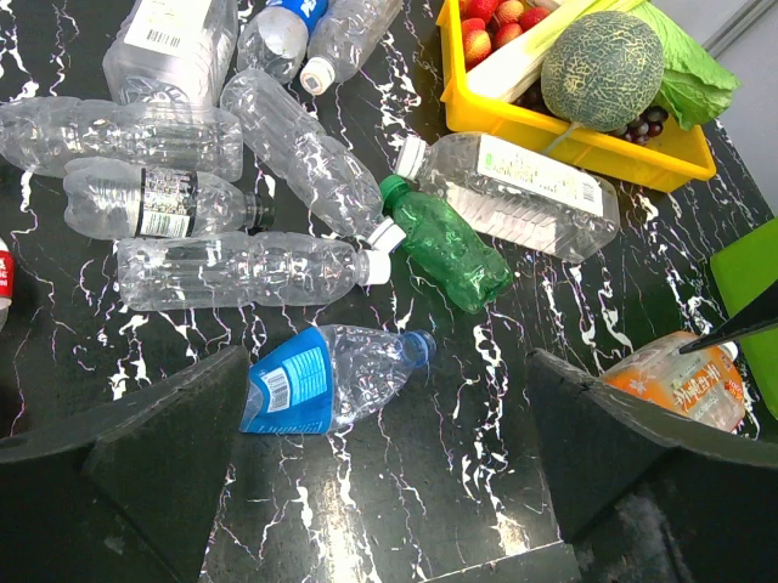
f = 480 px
Knock the green bottle @ (444, 243) into the cap @ (317, 75): which way does the cap @ (317, 75) go on camera, left or right? Answer in JSON.

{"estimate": "left"}

Is pulling the cap @ (317, 75) to the left in the photo a way to move it away from the green bottle @ (444, 243)? Answer in JSON.

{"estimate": "yes"}

Imagine arms parked at each side of the frame. Which arm, right or left, would need to stretch more to reach the orange bottle @ (698, 385)? Answer in JSON.

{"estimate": "left"}

On a round trip from its current spot to the orange bottle @ (698, 385) and back, does the gripper's outbound leg head left in the camera view? Answer in JSON.

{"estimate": "no"}

